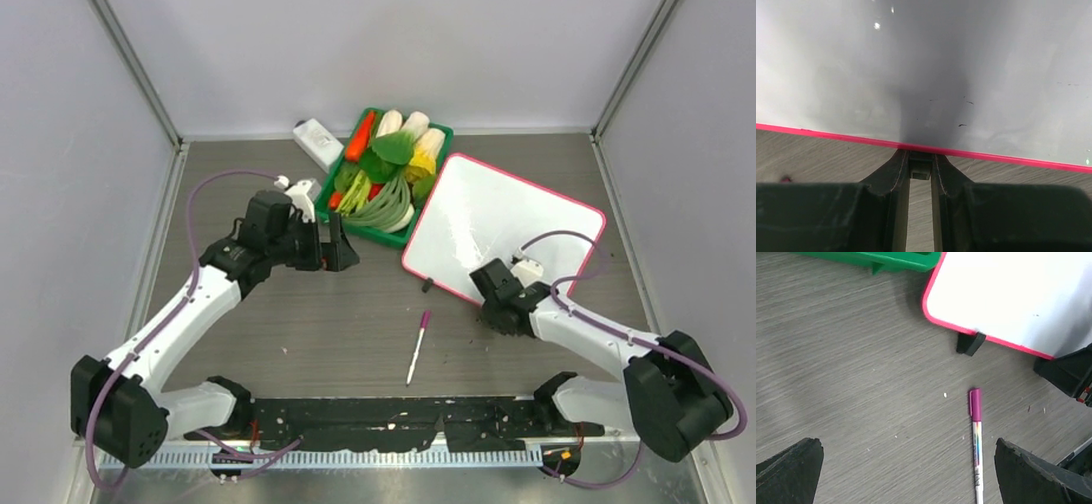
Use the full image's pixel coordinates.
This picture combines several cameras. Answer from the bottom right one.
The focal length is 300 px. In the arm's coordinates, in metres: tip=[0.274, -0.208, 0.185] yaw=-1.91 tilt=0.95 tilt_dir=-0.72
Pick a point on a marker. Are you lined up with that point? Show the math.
Marker: at (976, 449)
Going straight down, the gripper lands at: (830, 423)
Error right in the image ~ 0.186 m
Error up in the image ~ -0.039 m
Image right, in the arm's axes = (cos(yaw), sin(yaw)) = (cos(-1.91), sin(-1.91)) = (-0.333, -0.943)
Image up, in the arm's axes = (-sin(yaw), cos(yaw)) = (0.943, -0.333)
Move = error right * image right + error up * image up = 0.186 * (-0.333, -0.943) + (-0.039) * (0.943, -0.333) = (-0.099, -0.162) m
Target = tip + move = (0.274, -0.208) + (-0.099, -0.162) = (0.175, -0.370) m
Distance to move = sqrt((-0.099)**2 + (-0.162)**2) = 0.190 m
Lined up (within 0.02 m)? 0.190 >= 0.02, so no
